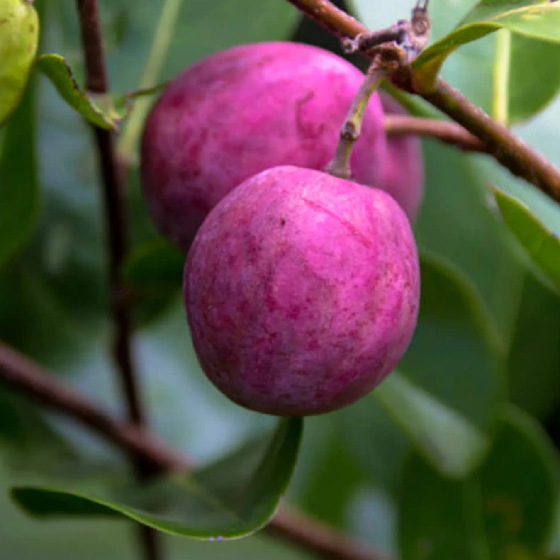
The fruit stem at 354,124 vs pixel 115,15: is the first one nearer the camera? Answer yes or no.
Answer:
yes
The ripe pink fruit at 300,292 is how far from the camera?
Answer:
The camera's distance to the ripe pink fruit at 300,292 comes out to 21.4 centimetres.
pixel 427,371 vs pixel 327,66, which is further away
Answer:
When pixel 427,371 and pixel 327,66 are compared by camera distance, the farther is pixel 427,371.
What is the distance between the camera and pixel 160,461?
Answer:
The depth of pixel 160,461 is 33.3 centimetres.
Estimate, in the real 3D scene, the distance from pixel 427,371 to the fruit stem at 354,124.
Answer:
The real-world distance between pixel 427,371 and the fruit stem at 354,124 is approximately 12.4 centimetres.
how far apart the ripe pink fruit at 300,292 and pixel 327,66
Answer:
The segment joining the ripe pink fruit at 300,292 and pixel 327,66 has a length of 5.3 centimetres.
